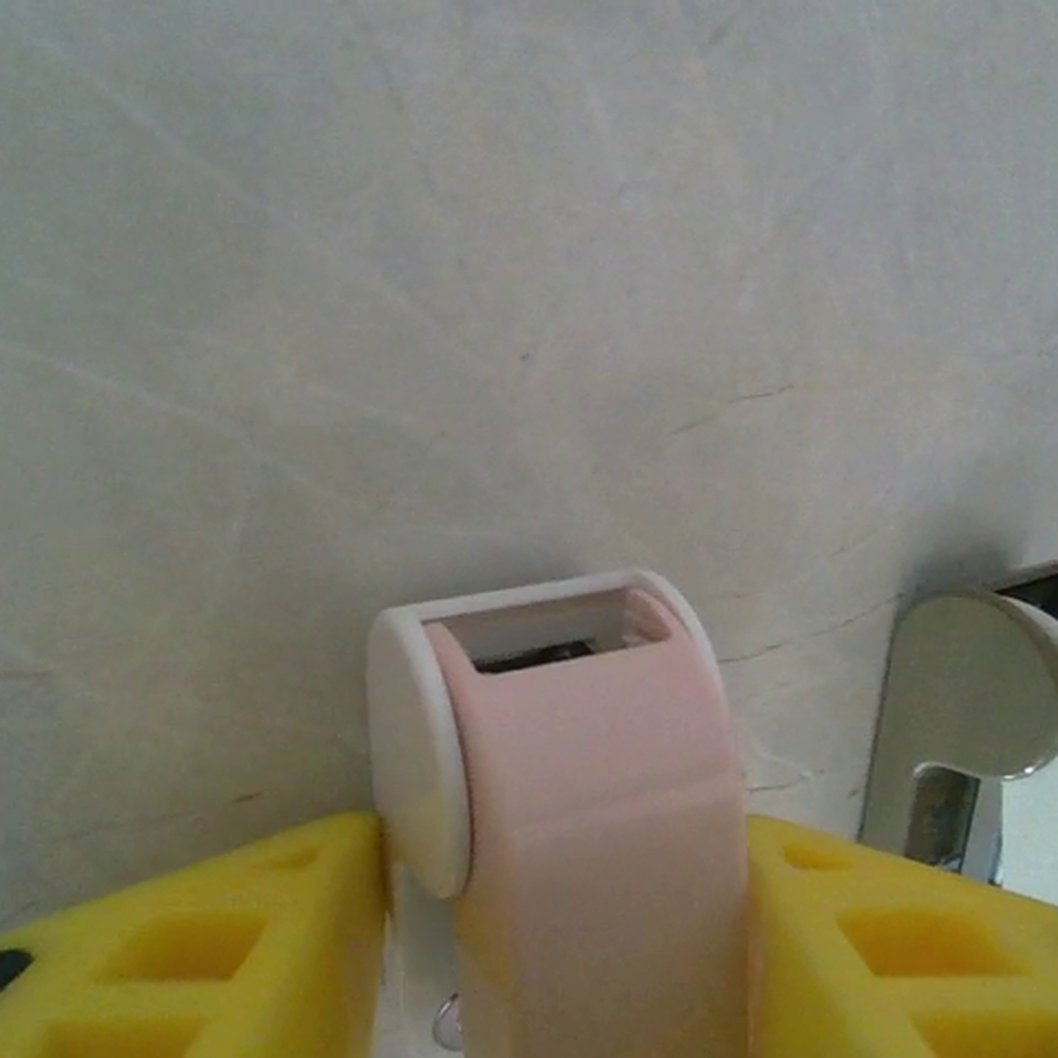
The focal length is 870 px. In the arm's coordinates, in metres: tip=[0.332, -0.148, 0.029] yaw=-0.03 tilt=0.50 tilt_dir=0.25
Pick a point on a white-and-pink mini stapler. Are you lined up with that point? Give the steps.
White-and-pink mini stapler: pixel (578, 750)
Spot straight below the gripper: (550, 859)
Offset right in the image ≈ -0.005 m (measured parallel to the ground, though from here the point appears right of the landing spot)
Offset up in the image ≈ 0.023 m
Image right, in the arm's axes = (cos(yaw), sin(yaw)) = (cos(-0.03), sin(-0.03)) = (1.000, -0.030)
Image up, in the arm's axes = (-sin(yaw), cos(yaw)) = (0.030, 1.000)
Move = offset right * image right + offset up * image up = -0.005 * (1.000, -0.030) + 0.023 * (0.030, 1.000) = (-0.004, 0.023) m
Goal = tip + move = (0.332, -0.148) + (-0.004, 0.023) = (0.328, -0.125) m
Length of the move = sqrt((-0.004)^2 + 0.023^2) = 0.023 m
Lined up (within 0.02 m)? 0.023 >= 0.02, so no
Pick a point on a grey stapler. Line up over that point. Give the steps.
Grey stapler: pixel (1041, 726)
Spot straight below the gripper: (550, 859)
Offset right in the image ≈ 0.060 m
Offset up in the image ≈ 0.007 m
Image right, in the arm's axes = (cos(yaw), sin(yaw)) = (cos(-0.03), sin(-0.03)) = (1.000, -0.030)
Image up, in the arm's axes = (-sin(yaw), cos(yaw)) = (0.030, 1.000)
Move = offset right * image right + offset up * image up = 0.060 * (1.000, -0.030) + 0.007 * (0.030, 1.000) = (0.060, 0.005) m
Goal = tip + move = (0.332, -0.148) + (0.060, 0.005) = (0.392, -0.143) m
Length of the move = sqrt(0.060^2 + 0.005^2) = 0.060 m
Lined up to begin with (within 0.02 m)? 0.060 >= 0.02, so no
